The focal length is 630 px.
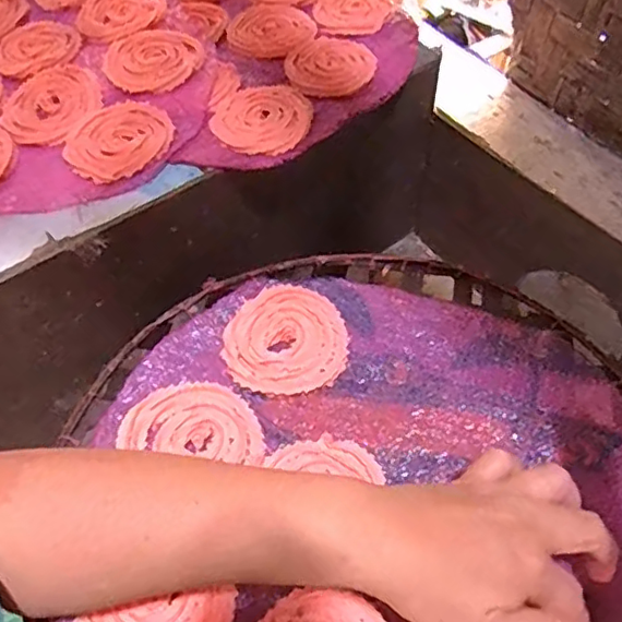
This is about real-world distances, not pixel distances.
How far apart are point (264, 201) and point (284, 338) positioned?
0.516 ft

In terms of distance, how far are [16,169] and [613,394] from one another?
474mm

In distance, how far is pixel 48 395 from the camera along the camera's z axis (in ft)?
1.767

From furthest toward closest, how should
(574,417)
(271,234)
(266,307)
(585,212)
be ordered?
(585,212)
(271,234)
(266,307)
(574,417)

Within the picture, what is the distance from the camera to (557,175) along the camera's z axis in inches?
27.18

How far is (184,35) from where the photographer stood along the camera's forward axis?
591 mm

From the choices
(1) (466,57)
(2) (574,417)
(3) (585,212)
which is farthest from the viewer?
(1) (466,57)

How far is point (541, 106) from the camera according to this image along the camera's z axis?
0.757 meters

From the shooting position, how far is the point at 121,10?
0.609 metres

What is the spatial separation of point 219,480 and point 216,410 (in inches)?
4.58

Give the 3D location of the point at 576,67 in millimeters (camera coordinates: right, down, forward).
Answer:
(295, -271, 705)

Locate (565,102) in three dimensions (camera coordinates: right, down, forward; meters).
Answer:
(0.298, -0.244, 0.742)

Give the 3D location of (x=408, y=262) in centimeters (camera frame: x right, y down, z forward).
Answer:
(7.5, -3.7, 48.6)

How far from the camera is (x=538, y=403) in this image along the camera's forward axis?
1.359ft

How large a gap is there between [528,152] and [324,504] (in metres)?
0.550

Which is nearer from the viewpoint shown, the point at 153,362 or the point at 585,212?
the point at 153,362

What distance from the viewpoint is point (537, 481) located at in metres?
0.325

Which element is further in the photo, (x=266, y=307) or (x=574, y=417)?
(x=266, y=307)

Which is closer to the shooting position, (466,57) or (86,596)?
(86,596)

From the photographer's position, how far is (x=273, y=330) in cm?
44.7

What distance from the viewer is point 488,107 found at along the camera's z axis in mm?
748

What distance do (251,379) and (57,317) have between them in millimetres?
179

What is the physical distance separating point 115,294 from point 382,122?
0.927 feet
